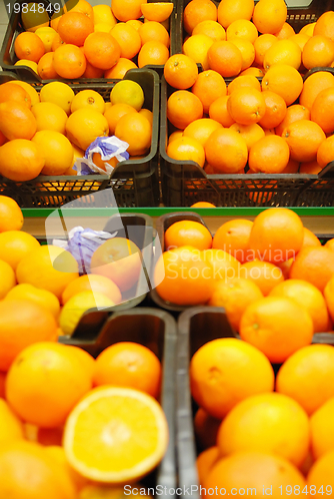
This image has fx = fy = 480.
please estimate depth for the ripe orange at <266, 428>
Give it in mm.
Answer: 396 millimeters
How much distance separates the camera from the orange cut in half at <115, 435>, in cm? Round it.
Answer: 38 centimeters
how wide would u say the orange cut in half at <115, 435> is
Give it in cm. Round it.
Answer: 8 centimeters
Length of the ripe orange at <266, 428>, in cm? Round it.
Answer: 7 centimeters
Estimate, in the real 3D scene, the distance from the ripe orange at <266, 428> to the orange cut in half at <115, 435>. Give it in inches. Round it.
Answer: 5 inches
